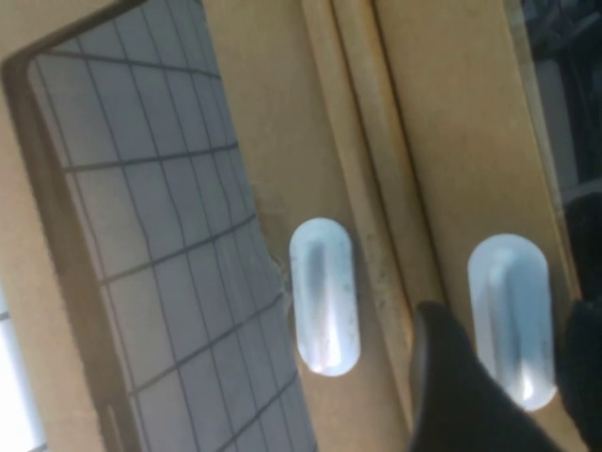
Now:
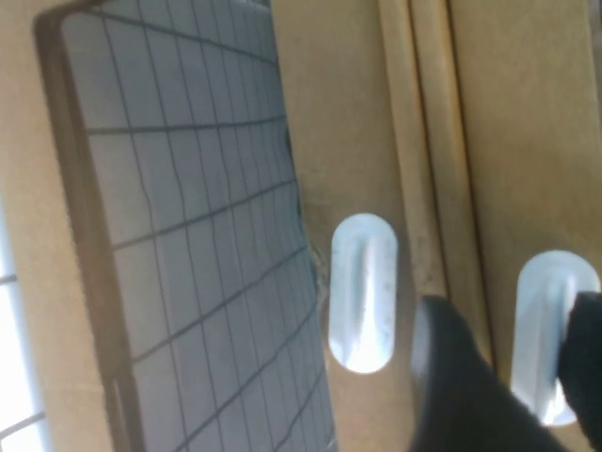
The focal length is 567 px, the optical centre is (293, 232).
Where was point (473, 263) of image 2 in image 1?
[425, 255]
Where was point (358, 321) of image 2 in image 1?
[323, 324]
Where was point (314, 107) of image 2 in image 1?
[259, 119]
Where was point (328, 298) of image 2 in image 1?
[293, 303]
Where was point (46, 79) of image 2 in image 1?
[16, 121]
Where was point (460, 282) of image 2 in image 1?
[414, 276]
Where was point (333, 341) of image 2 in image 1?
[301, 346]
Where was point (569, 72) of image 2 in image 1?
[492, 56]
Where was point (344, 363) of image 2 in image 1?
[314, 366]
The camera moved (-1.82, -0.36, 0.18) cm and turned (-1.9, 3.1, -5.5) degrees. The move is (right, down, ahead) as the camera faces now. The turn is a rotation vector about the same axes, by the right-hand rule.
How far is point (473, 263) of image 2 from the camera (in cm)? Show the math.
Same point in image 1: (425, 255)
Lens distortion: small
Without the rotation = (425, 255) rotated by (1.9, -3.1, 5.5) degrees = (391, 247)
Parallax in x = 391 - 473 = -82 px
Pixels from centre = 391 - 293 = 98 px
Depth = (focal length * move right - pixels from centre * move ahead) / parallax = (567 * (-1.82) - 98 * 0.18) / (-82) = (-1031.94 - 17.64) / (-82) = -1049.58 / (-82) = 12.8 cm
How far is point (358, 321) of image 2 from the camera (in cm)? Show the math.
Same point in image 1: (323, 324)
Lens distortion: small
Without the rotation = (323, 324) rotated by (1.9, -3.1, 5.5) degrees = (284, 306)
Parallax in x = 284 - 358 = -74 px
Pixels from centre = 284 - 293 = -9 px
Depth = (focal length * move right - pixels from centre * move ahead) / parallax = (567 * (-1.82) - (-9) * 0.18) / (-74) = (-1031.94 - (-1.62)) / (-74) = -1030.32 / (-74) = 13.9 cm
